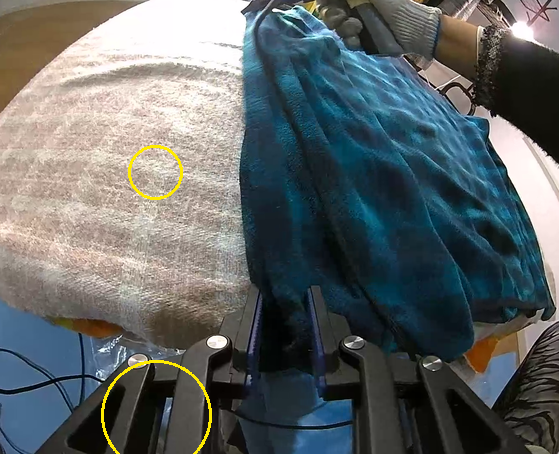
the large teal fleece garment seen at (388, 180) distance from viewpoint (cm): 18.3
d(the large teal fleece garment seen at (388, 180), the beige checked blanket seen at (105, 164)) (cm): 20.0
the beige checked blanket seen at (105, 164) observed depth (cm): 13.7
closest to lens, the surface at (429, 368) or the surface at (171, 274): surface at (429, 368)
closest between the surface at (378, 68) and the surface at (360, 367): surface at (360, 367)
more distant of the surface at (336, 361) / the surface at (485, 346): surface at (485, 346)
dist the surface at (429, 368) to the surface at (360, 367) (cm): 2.2
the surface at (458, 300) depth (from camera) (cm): 14.4
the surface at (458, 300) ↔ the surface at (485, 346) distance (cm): 14.7
